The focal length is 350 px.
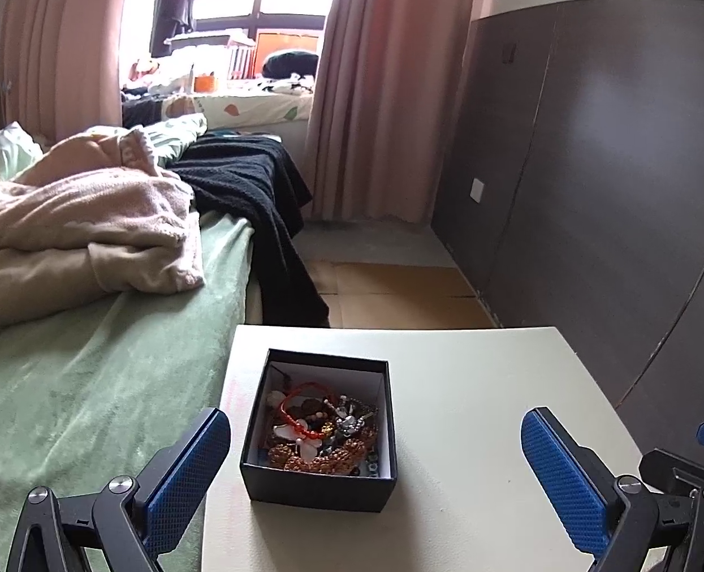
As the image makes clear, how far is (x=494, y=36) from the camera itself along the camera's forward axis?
3.575 ft

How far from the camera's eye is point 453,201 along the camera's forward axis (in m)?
1.545

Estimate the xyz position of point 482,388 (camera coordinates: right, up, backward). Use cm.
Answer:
(13.8, -10.8, -34.0)

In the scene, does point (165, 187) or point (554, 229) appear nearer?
point (165, 187)

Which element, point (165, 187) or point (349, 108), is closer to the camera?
point (165, 187)

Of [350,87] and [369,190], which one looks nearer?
[350,87]

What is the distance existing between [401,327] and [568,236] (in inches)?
23.14

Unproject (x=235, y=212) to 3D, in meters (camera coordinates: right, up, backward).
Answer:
(-0.233, 0.148, -0.659)

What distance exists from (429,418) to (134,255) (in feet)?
1.321

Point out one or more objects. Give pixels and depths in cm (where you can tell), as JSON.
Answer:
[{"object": "green sheet", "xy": [60, 396]}, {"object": "white table", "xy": [456, 509], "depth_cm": 22.4}, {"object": "small black box", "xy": [315, 486], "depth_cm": 19.7}, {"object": "dark wall panel", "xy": [626, 170], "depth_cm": 59.0}, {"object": "black throw", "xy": [253, 192], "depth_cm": 71.1}, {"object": "beige blanket", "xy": [60, 232]}]

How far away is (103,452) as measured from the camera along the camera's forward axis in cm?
21.9

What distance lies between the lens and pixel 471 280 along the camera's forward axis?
1375 mm

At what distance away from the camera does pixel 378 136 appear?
4.870ft

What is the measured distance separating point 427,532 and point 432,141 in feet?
5.213

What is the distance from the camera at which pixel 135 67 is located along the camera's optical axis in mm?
1703

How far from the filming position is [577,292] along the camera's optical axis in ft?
2.541

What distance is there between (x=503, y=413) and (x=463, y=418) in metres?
0.047

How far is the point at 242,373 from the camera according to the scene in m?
0.325
